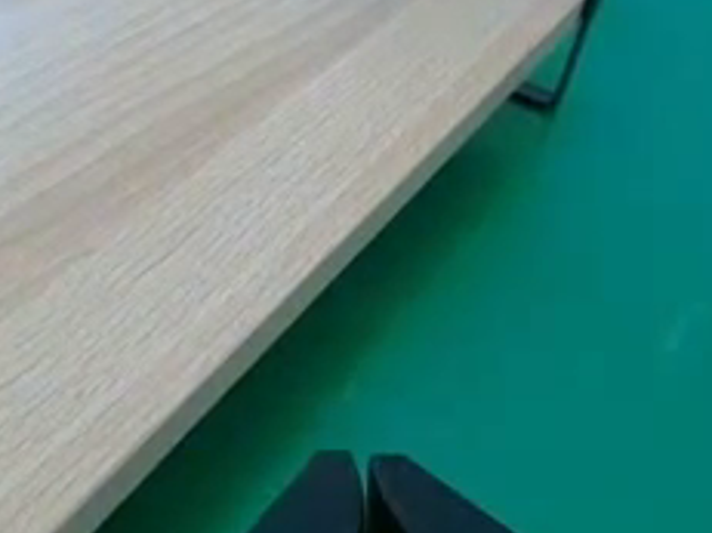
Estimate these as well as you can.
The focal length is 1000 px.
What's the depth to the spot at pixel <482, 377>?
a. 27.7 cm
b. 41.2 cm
a
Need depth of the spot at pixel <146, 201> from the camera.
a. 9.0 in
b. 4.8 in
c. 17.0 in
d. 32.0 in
a
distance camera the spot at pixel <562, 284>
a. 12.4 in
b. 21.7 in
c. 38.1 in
a
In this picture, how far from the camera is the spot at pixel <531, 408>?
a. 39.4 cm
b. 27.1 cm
b
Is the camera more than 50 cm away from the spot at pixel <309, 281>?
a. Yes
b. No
b
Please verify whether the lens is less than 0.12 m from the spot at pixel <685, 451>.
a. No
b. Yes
a
